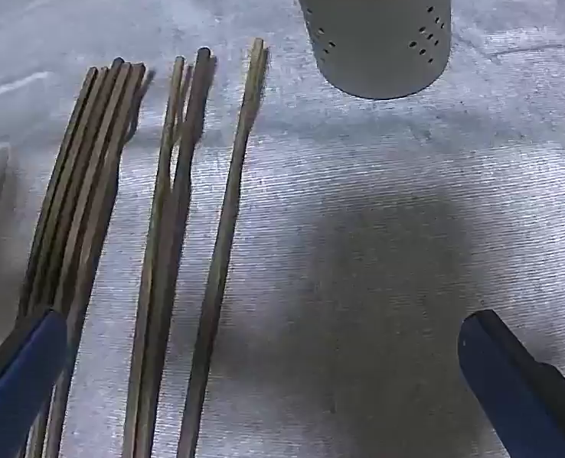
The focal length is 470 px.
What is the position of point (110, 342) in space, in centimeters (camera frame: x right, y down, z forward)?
(-7.9, 5.5, 20.6)

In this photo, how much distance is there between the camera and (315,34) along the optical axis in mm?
209

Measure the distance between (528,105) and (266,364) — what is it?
0.172m

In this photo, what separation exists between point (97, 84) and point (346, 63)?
15.9cm

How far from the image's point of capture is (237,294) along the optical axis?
0.202 metres

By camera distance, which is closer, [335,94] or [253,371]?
[253,371]

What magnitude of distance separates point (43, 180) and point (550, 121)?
0.285 metres

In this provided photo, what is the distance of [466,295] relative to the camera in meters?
0.178

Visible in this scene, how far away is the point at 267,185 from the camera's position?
22.1cm

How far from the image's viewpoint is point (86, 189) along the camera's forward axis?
0.238m

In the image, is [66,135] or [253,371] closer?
[253,371]

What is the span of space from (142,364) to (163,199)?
0.267ft

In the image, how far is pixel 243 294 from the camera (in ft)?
0.661

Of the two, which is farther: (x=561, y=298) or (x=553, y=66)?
(x=553, y=66)

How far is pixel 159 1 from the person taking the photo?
31.4cm

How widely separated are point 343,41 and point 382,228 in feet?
0.279

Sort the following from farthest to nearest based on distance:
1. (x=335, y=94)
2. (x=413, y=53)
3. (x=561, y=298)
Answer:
(x=335, y=94) → (x=413, y=53) → (x=561, y=298)

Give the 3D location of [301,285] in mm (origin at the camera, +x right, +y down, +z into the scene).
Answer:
(8, 24, 197)

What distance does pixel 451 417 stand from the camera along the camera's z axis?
16.0 cm

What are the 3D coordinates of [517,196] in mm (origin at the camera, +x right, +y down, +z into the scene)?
(103, -12, 188)

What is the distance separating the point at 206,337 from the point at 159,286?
0.034 metres

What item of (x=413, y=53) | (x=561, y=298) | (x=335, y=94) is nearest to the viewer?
(x=561, y=298)

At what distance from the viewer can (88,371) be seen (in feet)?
0.662
